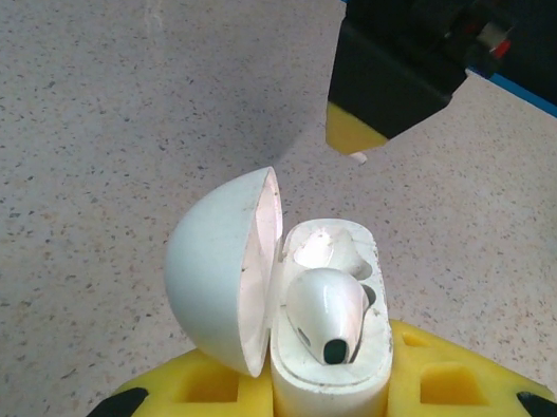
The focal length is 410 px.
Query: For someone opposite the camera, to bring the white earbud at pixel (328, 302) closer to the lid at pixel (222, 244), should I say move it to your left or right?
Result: right
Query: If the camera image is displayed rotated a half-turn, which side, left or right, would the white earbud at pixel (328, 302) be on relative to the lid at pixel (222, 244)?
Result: left
